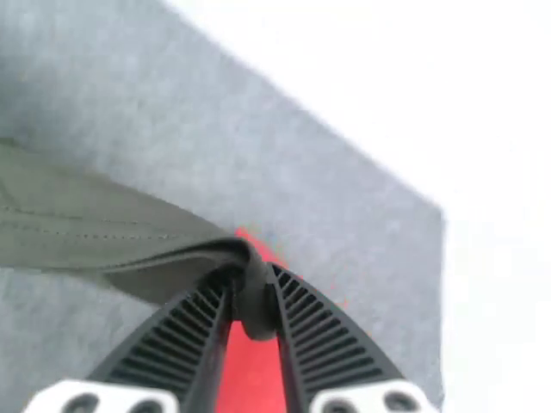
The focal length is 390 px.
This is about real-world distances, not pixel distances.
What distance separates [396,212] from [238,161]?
0.932ft

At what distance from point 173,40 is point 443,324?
0.549m

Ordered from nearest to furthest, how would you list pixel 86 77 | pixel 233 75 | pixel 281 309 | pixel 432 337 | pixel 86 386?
pixel 86 386
pixel 281 309
pixel 86 77
pixel 233 75
pixel 432 337

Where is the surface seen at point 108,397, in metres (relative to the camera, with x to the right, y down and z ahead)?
(-0.031, 0.034, 0.070)

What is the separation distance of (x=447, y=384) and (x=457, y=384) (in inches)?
0.60

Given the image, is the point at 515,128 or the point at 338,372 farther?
the point at 515,128

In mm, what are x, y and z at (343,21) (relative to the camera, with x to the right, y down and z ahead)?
(71, -220, 461)

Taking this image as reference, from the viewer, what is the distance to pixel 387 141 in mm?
593

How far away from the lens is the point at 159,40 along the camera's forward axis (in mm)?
460

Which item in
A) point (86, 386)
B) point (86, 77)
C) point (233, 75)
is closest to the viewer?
point (86, 386)

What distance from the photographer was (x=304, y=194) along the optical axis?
518mm

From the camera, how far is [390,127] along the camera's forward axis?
1.875 ft

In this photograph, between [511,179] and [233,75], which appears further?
[511,179]

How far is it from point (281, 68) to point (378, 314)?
365 mm

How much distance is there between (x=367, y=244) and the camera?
21.92 inches

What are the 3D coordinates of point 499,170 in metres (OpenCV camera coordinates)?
(0.323, -0.054, 0.584)

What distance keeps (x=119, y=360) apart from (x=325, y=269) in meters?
0.429

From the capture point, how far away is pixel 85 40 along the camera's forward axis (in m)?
0.406

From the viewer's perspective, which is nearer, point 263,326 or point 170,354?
point 170,354

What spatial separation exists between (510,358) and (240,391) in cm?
38.8

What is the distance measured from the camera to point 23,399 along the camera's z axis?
28.5 cm

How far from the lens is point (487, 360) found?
544 millimetres

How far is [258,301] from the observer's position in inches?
4.89
